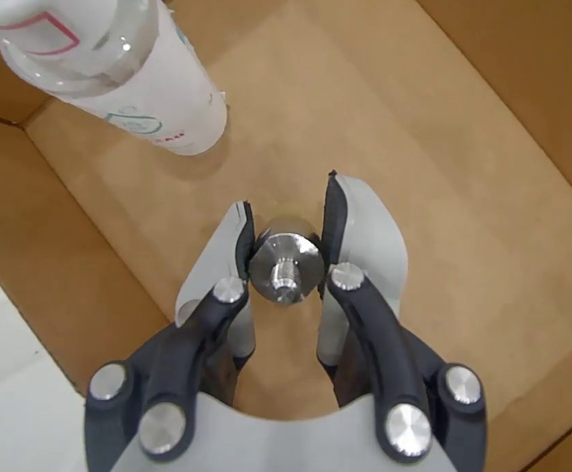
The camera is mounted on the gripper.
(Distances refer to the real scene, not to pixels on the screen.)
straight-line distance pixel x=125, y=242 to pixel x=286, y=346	97 mm
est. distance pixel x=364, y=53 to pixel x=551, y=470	230 mm
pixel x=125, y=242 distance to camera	171 mm
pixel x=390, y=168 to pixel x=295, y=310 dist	86 mm
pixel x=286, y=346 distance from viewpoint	171 mm
